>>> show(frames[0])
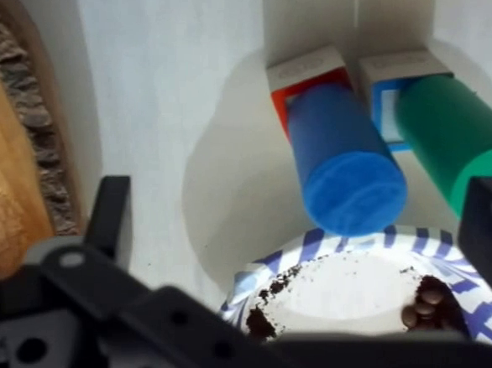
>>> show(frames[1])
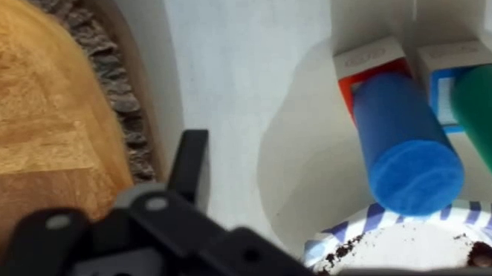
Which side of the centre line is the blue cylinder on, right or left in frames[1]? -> right
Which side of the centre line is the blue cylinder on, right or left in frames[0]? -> right
